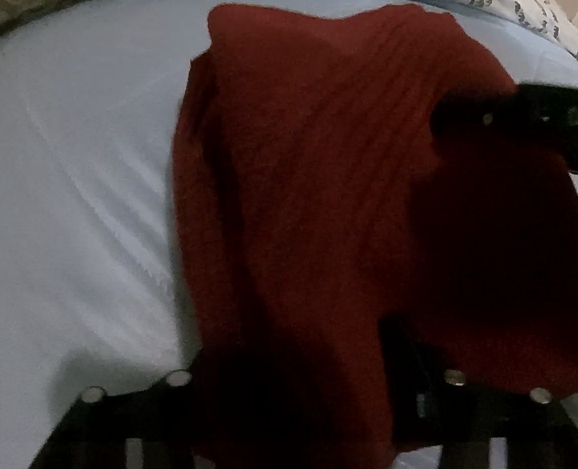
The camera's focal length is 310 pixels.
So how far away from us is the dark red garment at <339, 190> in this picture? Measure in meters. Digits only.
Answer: 0.107
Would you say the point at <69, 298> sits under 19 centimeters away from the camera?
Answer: Yes
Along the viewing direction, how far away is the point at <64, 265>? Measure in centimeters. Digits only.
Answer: 13.3
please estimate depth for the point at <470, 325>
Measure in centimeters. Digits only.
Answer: 9.6
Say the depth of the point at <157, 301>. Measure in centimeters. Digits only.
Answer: 13.1
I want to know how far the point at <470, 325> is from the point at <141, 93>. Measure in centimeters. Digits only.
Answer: 25.3
